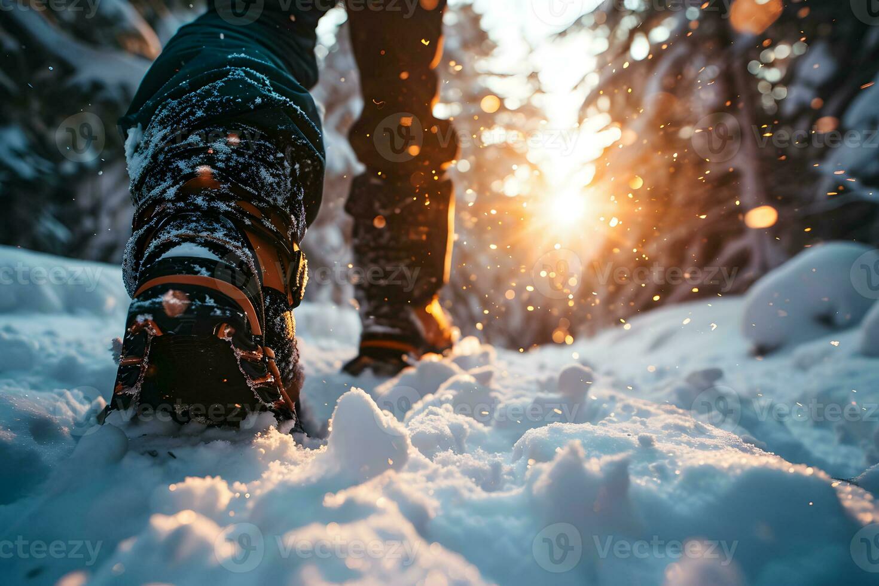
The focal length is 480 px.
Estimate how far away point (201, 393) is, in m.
0.31
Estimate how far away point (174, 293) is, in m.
0.28
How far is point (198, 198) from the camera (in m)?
0.33
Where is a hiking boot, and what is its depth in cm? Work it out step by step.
Position in the image: (211, 314)
Edges: (198, 421), (226, 189)
Apparent size = √((226 - 198)² + (421 - 189)²) = 234 px
True size ≈ 15.0 cm
Depth = focal length × true size / apparent size = 480 × 15.0 / 234 = 30.8 cm
